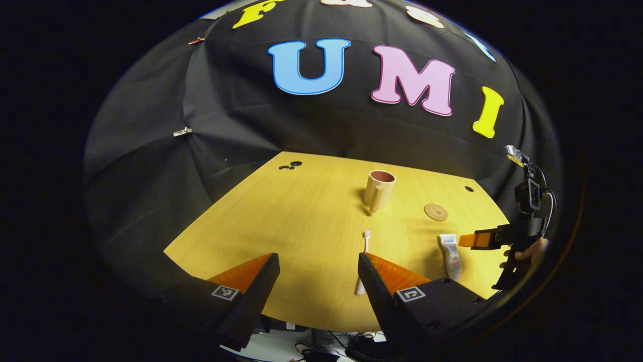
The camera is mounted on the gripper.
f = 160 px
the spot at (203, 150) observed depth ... 60 cm.
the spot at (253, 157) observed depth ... 74 cm.
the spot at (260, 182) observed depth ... 56 cm.
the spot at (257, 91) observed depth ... 55 cm.
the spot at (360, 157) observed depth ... 73 cm.
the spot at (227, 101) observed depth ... 56 cm.
